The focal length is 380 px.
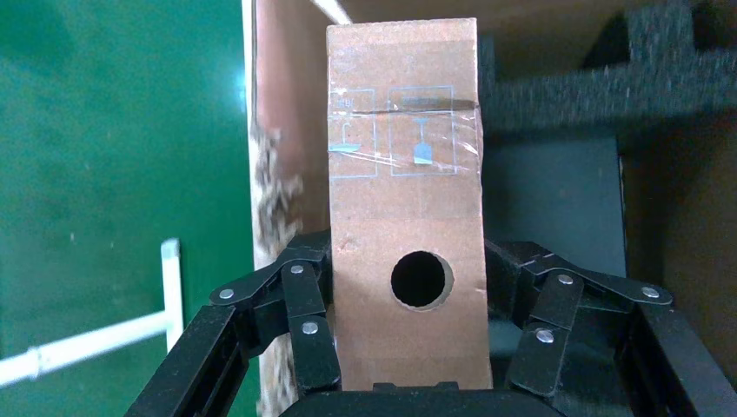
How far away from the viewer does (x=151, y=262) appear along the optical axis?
0.549 meters

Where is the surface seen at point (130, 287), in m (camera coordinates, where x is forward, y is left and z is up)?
(0.565, 0.359, -0.111)

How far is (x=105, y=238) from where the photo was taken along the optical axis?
57.1 cm

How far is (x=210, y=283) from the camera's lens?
1.717ft

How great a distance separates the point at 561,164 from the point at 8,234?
847 millimetres

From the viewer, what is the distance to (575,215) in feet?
1.312

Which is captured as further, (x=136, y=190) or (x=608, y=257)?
(x=136, y=190)

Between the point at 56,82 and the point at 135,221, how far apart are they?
25.4cm

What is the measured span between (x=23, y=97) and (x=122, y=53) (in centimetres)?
21.5

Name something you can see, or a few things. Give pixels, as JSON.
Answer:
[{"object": "box", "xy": [403, 129]}]

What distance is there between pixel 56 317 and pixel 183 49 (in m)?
0.485

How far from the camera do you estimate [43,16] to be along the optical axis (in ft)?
1.861

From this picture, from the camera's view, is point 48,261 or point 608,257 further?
point 48,261

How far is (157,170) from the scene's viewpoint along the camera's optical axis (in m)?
0.530

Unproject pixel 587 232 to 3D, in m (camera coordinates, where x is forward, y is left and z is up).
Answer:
(0.397, -0.231, -0.020)

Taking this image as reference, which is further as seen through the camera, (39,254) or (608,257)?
(39,254)

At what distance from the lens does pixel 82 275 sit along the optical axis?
589 millimetres

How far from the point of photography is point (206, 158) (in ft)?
1.656
